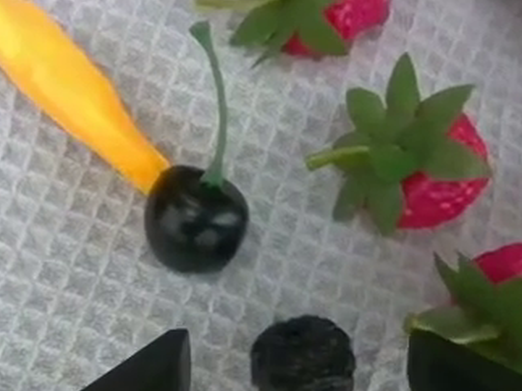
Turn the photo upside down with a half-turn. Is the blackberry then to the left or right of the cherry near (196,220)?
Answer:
Left.
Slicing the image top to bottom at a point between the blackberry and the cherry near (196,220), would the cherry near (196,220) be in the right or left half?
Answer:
Left.
